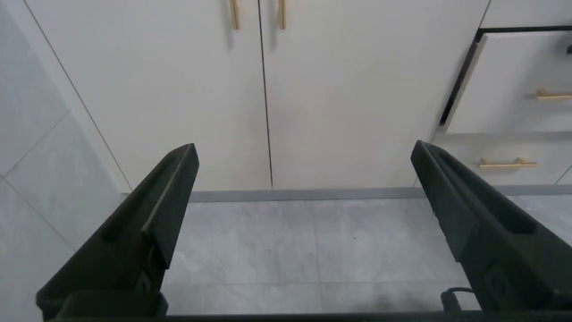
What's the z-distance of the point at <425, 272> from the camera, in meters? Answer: Estimated at 0.781 meters.
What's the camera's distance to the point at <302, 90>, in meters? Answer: Somewhere near 0.621 meters.
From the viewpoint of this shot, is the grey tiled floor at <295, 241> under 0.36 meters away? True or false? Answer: False.
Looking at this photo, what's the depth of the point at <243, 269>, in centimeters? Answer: I'd say 80.1 centimeters.
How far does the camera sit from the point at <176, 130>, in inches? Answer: That's 27.3 inches.
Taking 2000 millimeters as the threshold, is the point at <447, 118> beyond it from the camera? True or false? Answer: False.
